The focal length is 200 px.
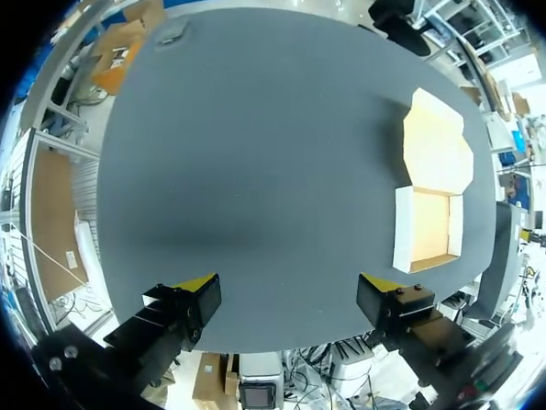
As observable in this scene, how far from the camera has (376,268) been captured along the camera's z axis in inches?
11.08

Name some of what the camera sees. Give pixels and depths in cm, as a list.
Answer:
- box (429, 228): 29.7 cm

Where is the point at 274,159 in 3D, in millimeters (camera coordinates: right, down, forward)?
(2, -64, 266)

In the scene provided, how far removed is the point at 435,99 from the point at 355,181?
0.788ft

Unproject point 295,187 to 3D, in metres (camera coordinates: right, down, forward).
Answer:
(0.031, -0.024, 0.268)

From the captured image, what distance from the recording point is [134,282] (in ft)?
0.771

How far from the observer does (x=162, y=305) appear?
0.219 ft

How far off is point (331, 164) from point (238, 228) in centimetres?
16.5

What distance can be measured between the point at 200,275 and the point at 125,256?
0.137 meters

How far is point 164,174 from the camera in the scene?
247mm

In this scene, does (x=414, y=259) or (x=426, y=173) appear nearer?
(x=426, y=173)

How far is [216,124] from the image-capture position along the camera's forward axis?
0.845ft

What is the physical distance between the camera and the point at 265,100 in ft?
0.877

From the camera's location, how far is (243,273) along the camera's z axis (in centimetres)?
25.7

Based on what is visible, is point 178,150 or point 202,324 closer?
point 202,324

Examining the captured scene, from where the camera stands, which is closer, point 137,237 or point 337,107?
point 137,237

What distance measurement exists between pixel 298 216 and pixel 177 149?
20.2 centimetres

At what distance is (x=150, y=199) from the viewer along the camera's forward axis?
9.60 inches
